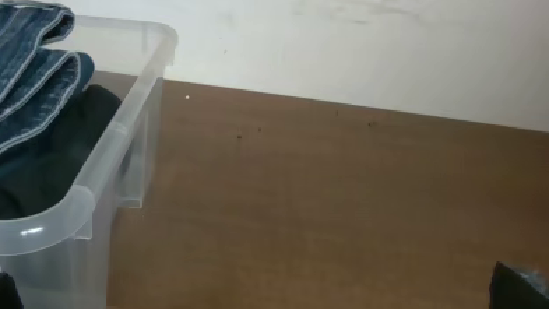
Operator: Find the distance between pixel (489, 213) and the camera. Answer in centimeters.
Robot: 46 centimeters
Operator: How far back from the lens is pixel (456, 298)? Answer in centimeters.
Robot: 35 centimeters
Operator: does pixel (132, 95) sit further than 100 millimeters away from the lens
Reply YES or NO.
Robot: YES
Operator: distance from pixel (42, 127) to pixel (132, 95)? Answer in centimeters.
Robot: 6 centimeters
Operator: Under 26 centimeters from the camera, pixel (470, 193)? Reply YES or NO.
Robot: NO
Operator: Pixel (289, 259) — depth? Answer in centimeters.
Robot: 36 centimeters
